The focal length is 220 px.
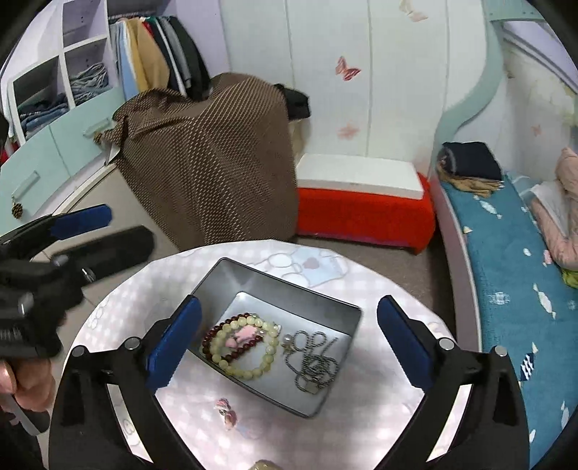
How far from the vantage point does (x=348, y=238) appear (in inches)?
45.22

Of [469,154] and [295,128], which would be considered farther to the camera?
[295,128]

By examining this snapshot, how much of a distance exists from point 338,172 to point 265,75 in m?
0.664

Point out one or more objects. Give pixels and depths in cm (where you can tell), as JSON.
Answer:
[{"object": "checked tablecloth", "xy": [225, 409], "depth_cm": 16.2}, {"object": "pale green bead bracelet", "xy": [269, 356]}, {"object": "grey metal tin", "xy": [321, 300], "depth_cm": 17.7}, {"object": "silver chain necklace", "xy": [312, 357]}, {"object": "dark red bead bracelet", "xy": [214, 333]}]

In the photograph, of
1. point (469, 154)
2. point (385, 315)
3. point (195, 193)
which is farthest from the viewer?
point (469, 154)

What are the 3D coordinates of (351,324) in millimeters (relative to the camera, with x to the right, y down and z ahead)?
(55, 78, 180)

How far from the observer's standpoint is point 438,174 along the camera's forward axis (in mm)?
910

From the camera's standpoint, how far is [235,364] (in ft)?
0.648

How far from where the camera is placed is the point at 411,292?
0.947 metres

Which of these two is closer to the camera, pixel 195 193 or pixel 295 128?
pixel 195 193

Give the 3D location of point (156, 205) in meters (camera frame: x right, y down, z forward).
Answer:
(-0.538, -0.122, 0.795)

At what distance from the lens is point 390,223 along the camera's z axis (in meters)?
0.996

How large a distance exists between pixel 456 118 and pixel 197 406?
1369 millimetres

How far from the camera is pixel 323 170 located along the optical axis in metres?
1.074

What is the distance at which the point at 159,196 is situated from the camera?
28.83 inches

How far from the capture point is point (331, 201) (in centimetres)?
101.4

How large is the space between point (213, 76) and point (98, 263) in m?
1.296

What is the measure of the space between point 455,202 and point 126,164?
1333 mm
